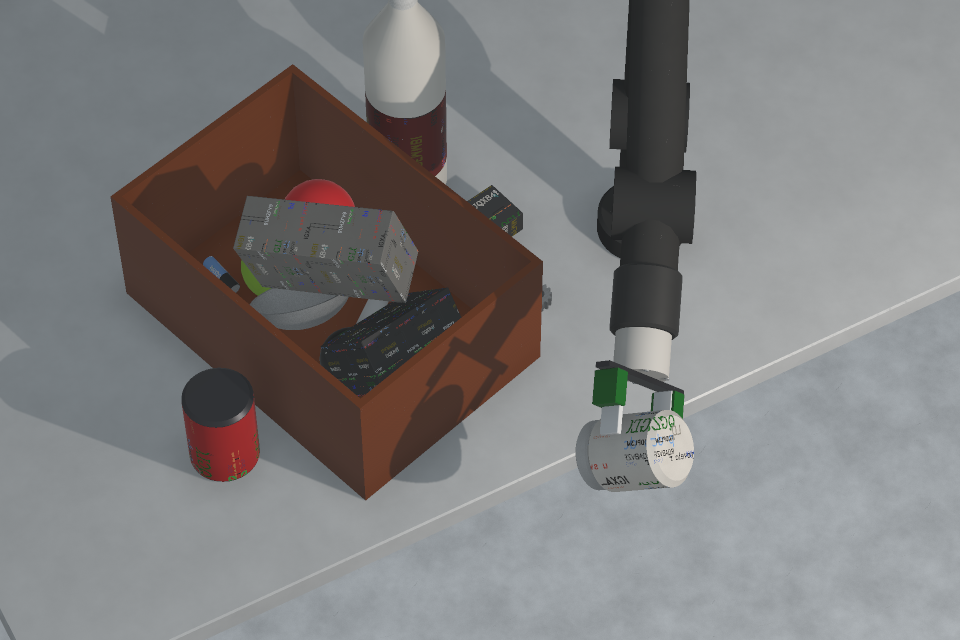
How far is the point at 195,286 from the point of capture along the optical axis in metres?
2.974

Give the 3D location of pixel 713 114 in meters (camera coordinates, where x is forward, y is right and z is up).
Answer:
(3.289, 0.268, 0.236)

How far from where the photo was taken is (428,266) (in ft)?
10.299

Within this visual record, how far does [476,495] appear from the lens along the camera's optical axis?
2.984 m

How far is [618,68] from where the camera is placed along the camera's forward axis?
3.330 m

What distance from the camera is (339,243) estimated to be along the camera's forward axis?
2.903 m

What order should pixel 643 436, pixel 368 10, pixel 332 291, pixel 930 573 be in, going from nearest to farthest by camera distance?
1. pixel 643 436
2. pixel 332 291
3. pixel 368 10
4. pixel 930 573

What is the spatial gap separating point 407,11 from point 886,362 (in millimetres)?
1309

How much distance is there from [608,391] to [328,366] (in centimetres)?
37.5

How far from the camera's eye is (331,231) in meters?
2.910

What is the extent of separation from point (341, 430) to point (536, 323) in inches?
10.09

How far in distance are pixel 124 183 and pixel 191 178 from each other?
17.4 centimetres

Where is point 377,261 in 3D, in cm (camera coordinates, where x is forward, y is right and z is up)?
(288.5, -10.3, 5.9)

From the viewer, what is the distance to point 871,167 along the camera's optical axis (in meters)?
3.243

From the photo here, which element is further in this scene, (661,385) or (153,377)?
(153,377)

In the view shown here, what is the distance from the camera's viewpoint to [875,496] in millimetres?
3925

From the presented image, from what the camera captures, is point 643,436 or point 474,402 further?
point 474,402
